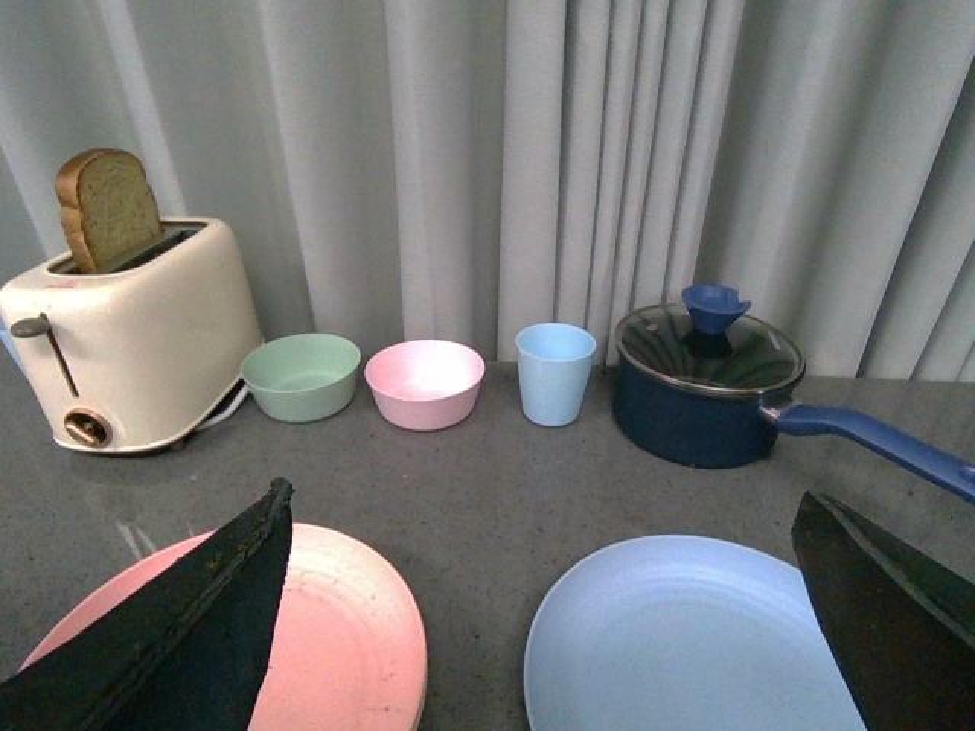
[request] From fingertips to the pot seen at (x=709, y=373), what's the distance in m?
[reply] Roughly 0.449 m.
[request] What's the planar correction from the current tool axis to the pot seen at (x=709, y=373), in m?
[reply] Go 0.177 m right and 0.187 m down.
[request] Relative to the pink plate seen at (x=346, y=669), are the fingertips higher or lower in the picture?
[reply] The fingertips are higher in the picture.
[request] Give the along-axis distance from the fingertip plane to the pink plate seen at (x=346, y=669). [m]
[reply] 0.146 m or so.
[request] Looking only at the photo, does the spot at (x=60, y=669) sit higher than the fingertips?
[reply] No.
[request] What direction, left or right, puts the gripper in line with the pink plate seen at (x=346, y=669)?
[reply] Hmm, left.
